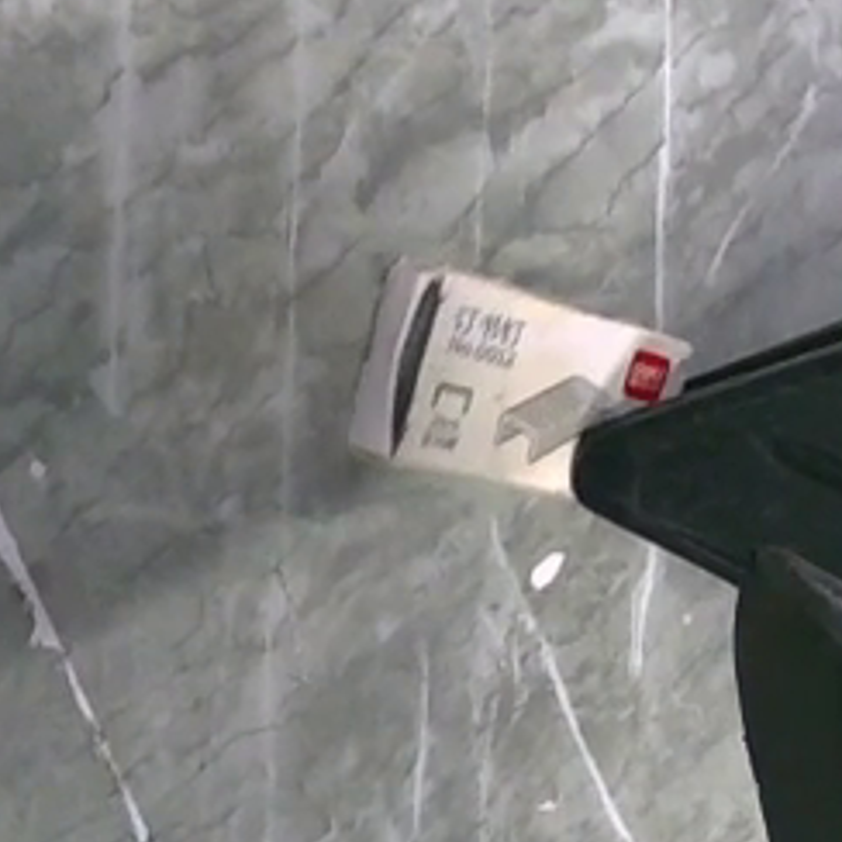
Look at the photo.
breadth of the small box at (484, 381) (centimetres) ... 4
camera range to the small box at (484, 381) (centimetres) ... 22
